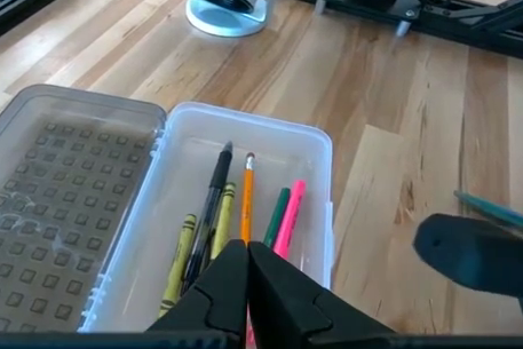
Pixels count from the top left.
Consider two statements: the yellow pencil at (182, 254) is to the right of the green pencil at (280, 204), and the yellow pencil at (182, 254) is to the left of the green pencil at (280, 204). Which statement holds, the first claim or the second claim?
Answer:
the second claim
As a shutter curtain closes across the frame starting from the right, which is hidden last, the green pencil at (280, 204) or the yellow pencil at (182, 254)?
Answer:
the yellow pencil
